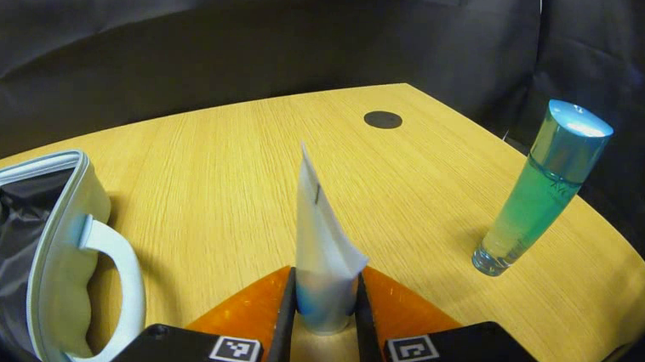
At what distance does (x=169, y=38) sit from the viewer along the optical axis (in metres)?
0.286

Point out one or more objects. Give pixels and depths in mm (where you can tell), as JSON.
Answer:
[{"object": "blue-green bottle", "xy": [540, 191], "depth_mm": 102}, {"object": "white tube", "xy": [321, 246], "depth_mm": 109}, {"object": "pale handle", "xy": [134, 288], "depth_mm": 110}, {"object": "bench", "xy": [229, 186], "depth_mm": 243}, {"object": "suitcase", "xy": [42, 254]}]

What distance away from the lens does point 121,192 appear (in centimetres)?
23.3

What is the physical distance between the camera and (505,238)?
13.5 centimetres

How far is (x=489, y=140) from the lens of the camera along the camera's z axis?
0.295 m

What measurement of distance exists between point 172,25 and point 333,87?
0.936ft

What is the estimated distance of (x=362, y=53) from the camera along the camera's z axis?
0.392 metres

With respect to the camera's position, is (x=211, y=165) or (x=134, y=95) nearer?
(x=211, y=165)

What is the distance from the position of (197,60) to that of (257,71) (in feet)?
0.311

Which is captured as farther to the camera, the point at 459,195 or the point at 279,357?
the point at 459,195

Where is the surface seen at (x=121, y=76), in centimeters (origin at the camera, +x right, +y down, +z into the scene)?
(-31.1, -16.9, 29.7)

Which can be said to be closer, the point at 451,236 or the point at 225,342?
the point at 225,342

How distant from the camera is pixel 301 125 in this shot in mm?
329

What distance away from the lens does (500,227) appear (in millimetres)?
138

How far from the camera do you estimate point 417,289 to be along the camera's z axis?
159 mm

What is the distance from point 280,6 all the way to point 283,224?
1.090ft

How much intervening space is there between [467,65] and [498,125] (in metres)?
0.189

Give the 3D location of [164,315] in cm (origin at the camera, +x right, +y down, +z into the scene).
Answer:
(-10.7, 10.7, 13.9)
